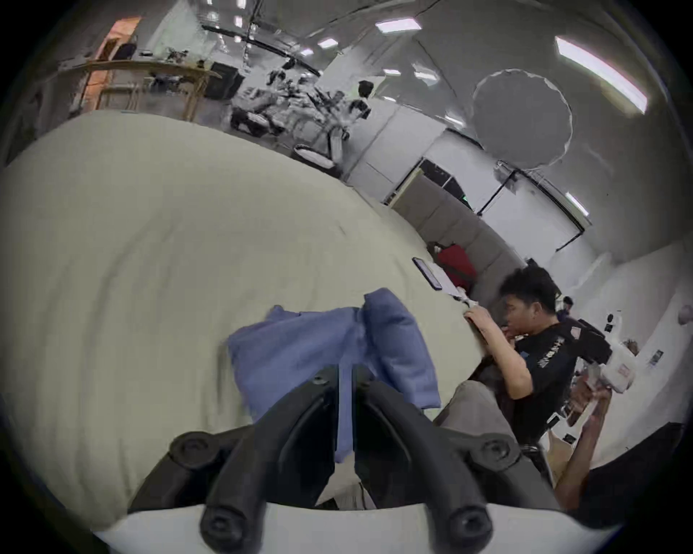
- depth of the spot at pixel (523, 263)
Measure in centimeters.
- 76.8 cm
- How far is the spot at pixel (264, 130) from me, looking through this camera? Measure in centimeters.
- 275.5 cm
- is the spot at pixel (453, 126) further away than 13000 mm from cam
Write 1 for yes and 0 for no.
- 0
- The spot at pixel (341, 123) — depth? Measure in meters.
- 1.943 m
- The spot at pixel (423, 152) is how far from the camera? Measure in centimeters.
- 242.8 cm
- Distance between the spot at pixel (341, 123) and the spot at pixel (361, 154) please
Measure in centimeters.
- 130.3 cm
